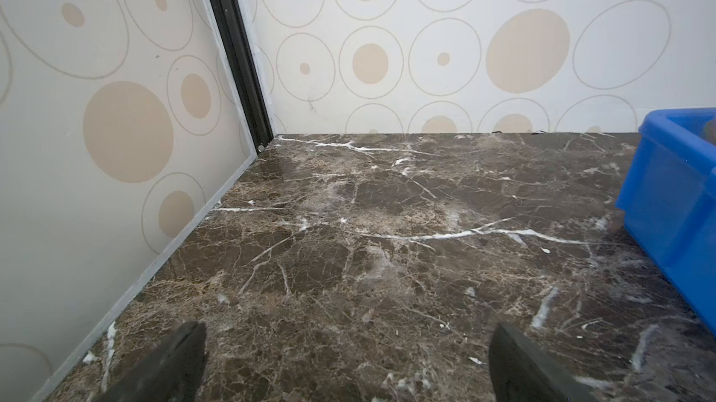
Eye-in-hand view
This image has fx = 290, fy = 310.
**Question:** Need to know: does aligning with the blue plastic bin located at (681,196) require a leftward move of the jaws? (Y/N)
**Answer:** N.

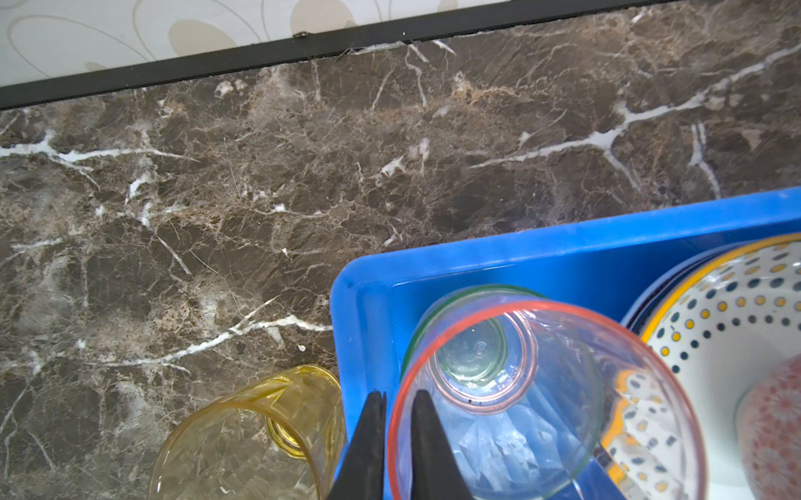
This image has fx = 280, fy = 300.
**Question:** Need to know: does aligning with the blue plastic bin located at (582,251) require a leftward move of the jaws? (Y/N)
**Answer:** N.

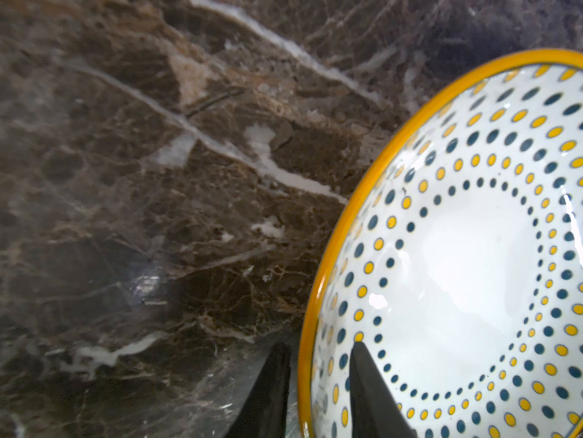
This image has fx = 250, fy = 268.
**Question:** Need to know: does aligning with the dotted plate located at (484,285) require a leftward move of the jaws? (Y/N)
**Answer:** N.

